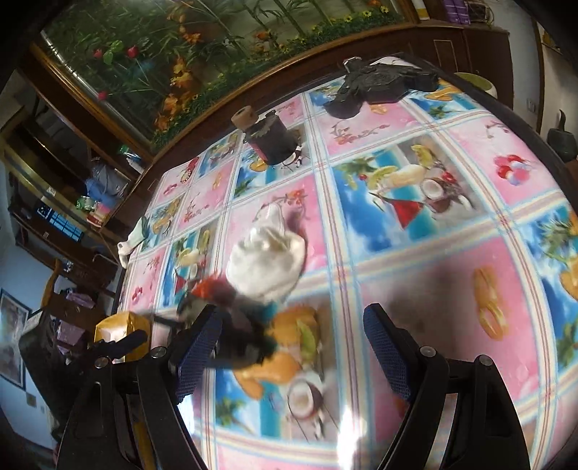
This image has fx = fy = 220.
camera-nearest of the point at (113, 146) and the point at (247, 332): The point at (247, 332).
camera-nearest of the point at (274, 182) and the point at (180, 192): The point at (274, 182).
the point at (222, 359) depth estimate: 14.9 cm.
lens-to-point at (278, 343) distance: 17.4 cm.
